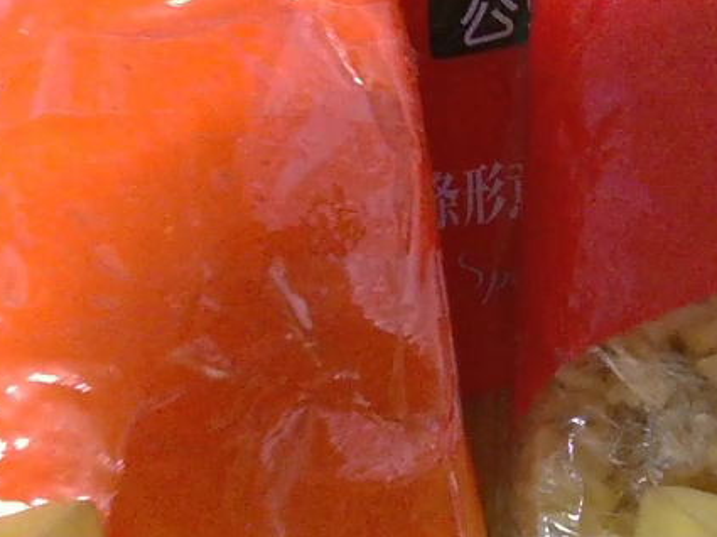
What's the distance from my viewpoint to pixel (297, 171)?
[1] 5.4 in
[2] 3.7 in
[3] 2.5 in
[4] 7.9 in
2
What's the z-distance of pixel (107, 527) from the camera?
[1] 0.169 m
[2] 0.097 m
2
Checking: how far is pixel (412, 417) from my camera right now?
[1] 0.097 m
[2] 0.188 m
1
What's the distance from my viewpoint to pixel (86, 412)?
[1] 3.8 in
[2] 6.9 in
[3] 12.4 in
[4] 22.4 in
1
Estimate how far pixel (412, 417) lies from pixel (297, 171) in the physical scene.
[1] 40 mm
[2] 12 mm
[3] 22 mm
1
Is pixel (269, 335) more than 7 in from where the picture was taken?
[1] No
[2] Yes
1
